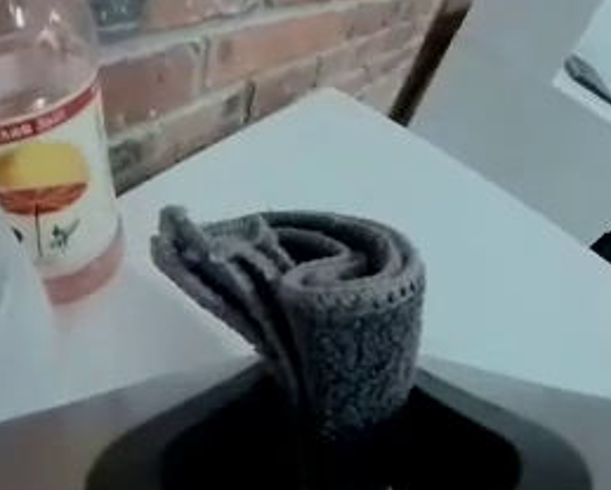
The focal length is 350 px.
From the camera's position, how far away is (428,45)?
0.771m

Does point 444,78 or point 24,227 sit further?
point 444,78

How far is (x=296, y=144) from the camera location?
0.282m

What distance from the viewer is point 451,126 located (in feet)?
2.661

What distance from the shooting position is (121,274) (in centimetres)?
18.0

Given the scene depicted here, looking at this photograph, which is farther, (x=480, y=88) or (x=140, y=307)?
(x=480, y=88)

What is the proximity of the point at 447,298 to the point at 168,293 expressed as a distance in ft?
0.558

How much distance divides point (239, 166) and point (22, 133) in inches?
6.71

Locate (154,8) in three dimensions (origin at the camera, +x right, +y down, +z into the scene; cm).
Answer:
(-8.6, -12.6, 16.1)

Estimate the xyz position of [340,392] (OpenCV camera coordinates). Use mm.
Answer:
(8, 34, 80)

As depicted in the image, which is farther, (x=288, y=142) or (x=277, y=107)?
(x=277, y=107)

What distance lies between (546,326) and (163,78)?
0.316 metres

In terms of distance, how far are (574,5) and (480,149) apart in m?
0.402

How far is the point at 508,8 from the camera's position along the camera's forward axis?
575 millimetres

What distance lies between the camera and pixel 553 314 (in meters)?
0.239

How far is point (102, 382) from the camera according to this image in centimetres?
14.8

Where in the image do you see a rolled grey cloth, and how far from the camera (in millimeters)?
(317, 319), 73 millimeters

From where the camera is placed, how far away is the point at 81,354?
15.2cm
